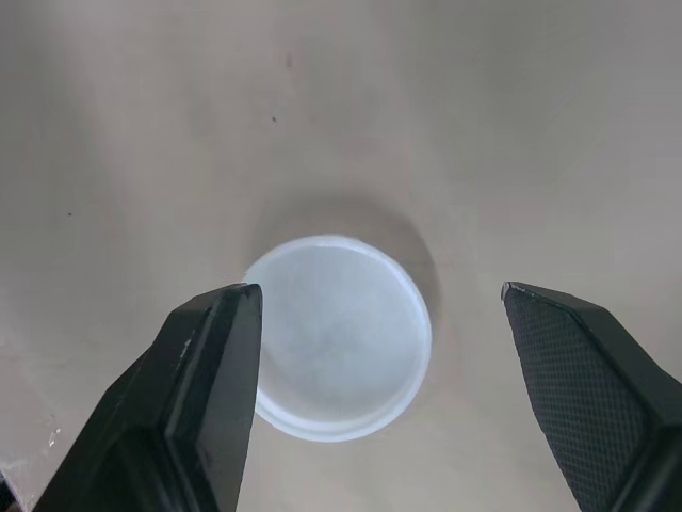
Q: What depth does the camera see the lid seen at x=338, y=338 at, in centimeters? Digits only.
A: 12.7
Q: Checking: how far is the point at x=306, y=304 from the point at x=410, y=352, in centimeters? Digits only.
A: 3.5
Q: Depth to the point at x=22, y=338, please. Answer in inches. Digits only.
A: 5.6
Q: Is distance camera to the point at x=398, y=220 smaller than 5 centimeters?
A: nope
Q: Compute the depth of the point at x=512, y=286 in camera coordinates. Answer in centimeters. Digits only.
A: 9.7
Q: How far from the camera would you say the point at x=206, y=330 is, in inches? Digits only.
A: 2.7
